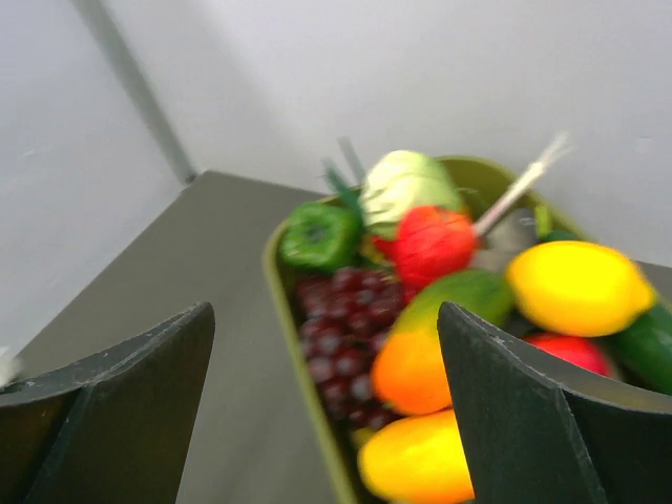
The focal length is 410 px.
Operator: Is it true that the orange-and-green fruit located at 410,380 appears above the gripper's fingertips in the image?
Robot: no
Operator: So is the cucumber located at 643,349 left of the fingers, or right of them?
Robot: right
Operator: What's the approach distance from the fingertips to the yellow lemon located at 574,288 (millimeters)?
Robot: 74 mm
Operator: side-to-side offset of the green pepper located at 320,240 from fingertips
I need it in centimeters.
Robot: 1.1 cm to the left
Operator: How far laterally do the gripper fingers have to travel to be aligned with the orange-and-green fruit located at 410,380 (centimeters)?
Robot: 5.1 cm to the right
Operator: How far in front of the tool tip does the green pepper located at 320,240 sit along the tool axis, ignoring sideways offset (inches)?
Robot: 7.5 in
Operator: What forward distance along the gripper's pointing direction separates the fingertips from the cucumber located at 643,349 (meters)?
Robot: 0.050 m
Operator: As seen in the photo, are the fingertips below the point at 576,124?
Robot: yes
